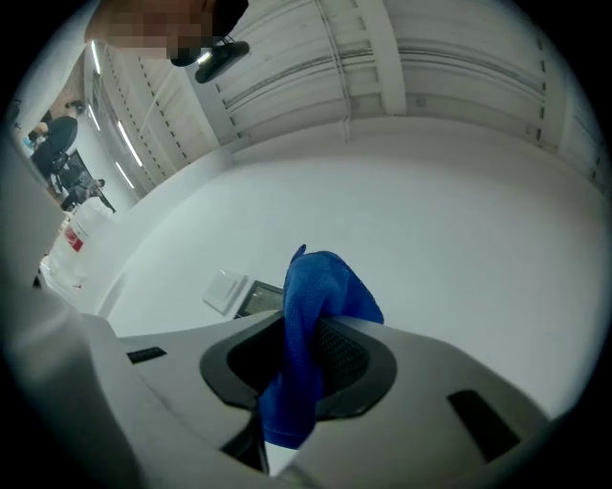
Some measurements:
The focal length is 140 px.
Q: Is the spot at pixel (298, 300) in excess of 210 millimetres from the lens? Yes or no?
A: No.
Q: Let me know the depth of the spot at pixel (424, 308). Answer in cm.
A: 15.0 centimetres.
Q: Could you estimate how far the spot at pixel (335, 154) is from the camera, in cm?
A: 68.4 centimetres.
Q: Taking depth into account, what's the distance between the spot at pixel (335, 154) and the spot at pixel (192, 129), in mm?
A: 2692 millimetres.
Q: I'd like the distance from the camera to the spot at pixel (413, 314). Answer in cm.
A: 15.1 centimetres.
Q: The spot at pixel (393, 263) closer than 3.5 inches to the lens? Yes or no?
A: No.
